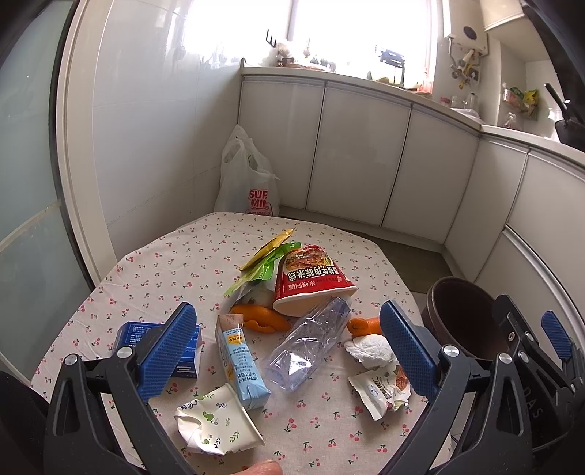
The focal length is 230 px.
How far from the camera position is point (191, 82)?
560mm

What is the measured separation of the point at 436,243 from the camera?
1054 mm

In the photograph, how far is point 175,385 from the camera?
0.216 meters

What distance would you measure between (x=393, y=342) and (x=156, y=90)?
0.718m

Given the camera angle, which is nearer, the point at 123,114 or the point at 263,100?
the point at 123,114

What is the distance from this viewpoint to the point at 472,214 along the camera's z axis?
2.571ft

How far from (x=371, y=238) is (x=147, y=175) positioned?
1029 millimetres

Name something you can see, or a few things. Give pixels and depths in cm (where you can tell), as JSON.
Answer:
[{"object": "crushed clear bottle", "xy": [307, 344]}, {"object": "cherry-print tablecloth", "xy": [153, 270], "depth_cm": 38.8}, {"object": "blue box", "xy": [134, 334], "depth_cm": 22.3}, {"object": "blue drink carton", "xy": [240, 361], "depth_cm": 21.5}, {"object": "white plastic shopping bag", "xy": [245, 179], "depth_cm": 89.8}, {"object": "red noodle cup", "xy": [311, 281], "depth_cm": 32.5}]

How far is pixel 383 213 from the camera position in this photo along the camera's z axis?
1052mm

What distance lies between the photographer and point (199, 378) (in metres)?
0.233

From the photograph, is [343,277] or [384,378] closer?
[384,378]

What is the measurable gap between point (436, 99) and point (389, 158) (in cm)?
81.5

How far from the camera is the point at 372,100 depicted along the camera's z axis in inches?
31.29

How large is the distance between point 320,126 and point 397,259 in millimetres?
722

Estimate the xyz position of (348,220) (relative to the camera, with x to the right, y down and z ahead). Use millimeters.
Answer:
(310, -109, 1121)

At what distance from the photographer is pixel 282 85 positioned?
0.845m

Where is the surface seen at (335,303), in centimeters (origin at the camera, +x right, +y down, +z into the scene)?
(6.9, 8.9, 31.4)
